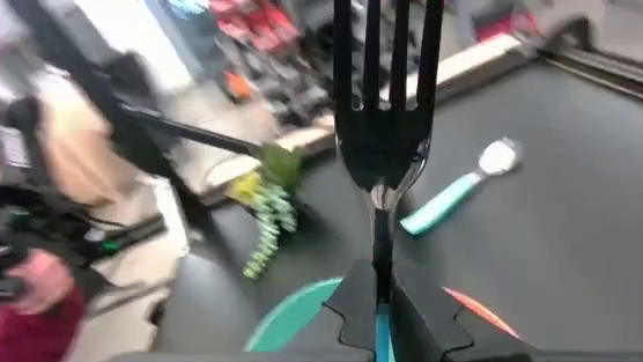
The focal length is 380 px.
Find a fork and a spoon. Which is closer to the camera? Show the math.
Fork: pixel (382, 127), depth ~ 10.2 cm
Spoon: pixel (500, 157), depth ~ 50.0 cm
Compare the depths: 10.2 < 50.0
Answer: fork
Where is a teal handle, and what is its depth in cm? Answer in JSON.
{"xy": [420, 221], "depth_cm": 46.0}
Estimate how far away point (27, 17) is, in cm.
53.7
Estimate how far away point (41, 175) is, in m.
0.704
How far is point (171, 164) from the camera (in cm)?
69.3
